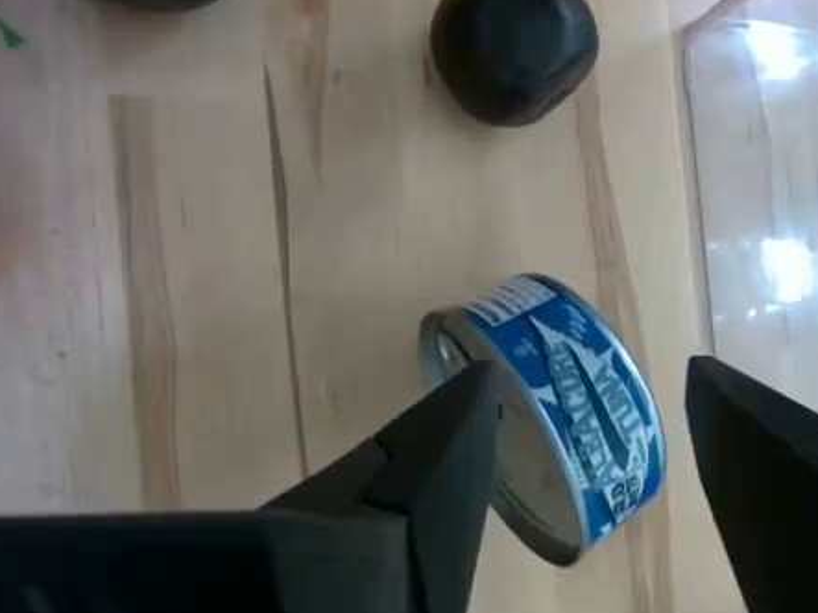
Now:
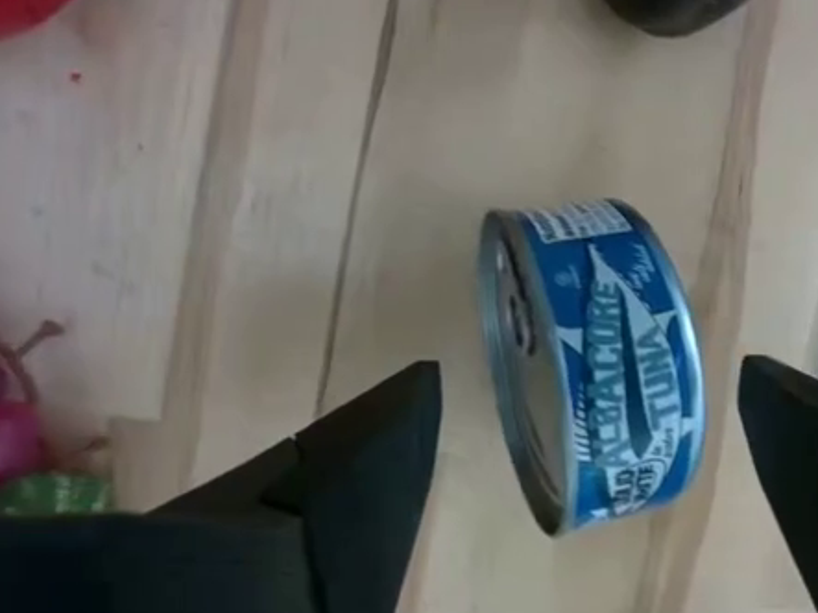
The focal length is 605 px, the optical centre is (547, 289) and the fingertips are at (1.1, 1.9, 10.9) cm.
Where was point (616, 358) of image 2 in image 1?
[584, 399]
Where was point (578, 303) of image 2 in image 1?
[542, 366]
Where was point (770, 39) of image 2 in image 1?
[597, 104]
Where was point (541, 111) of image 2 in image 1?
[433, 212]
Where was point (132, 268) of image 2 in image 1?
[80, 476]
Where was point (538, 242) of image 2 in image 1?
[489, 328]
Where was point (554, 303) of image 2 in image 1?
[522, 372]
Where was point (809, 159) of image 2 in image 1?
[654, 187]
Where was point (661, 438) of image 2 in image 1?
[635, 448]
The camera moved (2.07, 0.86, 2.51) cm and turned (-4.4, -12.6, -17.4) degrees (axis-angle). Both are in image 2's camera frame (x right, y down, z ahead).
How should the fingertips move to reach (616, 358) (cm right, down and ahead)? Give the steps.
Same point in image 1: (584, 399)
Lens distortion: small
Corrected for the turn = (584, 399) rotated by (4.4, 12.6, 17.4) degrees = (689, 381)
Shift in x = 689 - 616 = 73 px
Pixels from centre = 689 - 547 = 142 px
Depth = (focal length · move right - pixels from centre · move ahead) / shift = (605 · 2.07 - 142 · 2.51) / 73 = (1252.35 - 356.42) / 73 = 895.93 / 73 = 12.3 cm
Right of the camera = (x - centre x) · depth / focal length = (616 - 547) · 12.3 / 605 = 1.4 cm
Down from the camera = (y - centre y) · depth / focal length = (358 - 289) · 12.3 / 605 = 1.4 cm
From the fingertips = (right, down, depth) - fingertips = (1.4, 1.4, 12.3) - (1.1, 1.9, 10.9) = (0.3, -0.5, 1.4) cm
Between the fingers? maybe
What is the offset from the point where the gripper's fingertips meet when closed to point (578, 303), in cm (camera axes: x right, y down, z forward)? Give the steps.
Same point in image 1: (542, 366)
Lens distortion: small
Corrected for the turn = (542, 366) rotated by (4.4, 12.6, 17.4) degrees = (658, 336)
Shift in x = 658 - 578 = 80 px
Pixels from centre = 658 - 547 = 111 px
Depth = (focal length · move right - pixels from centre · move ahead) / shift = (605 · 2.07 - 111 · 2.51) / 80 = (1252.35 - 278.61) / 80 = 973.74 / 80 = 12.2 cm
Right of the camera = (x - centre x) · depth / focal length = (578 - 547) · 12.2 / 605 = 0.6 cm
Down from the camera = (y - centre y) · depth / focal length = (303 - 289) · 12.2 / 605 = 0.3 cm
From the fingertips = (right, down, depth) - fingertips = (0.6, 0.3, 12.2) - (1.1, 1.9, 10.9) = (-0.5, -1.6, 1.3) cm
Between the fingers? no
